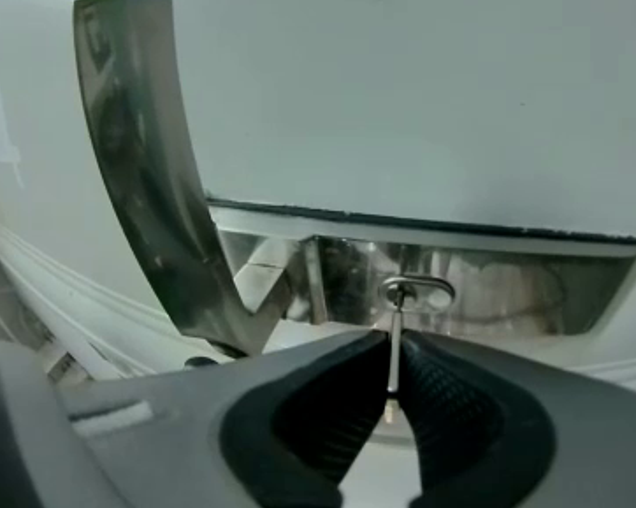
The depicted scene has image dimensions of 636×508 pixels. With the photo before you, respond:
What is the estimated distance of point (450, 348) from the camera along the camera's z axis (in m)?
0.09

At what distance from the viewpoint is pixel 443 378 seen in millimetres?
79

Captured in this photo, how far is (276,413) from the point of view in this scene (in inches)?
2.57

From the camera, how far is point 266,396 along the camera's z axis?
7.1 centimetres

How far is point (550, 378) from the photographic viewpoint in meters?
0.06
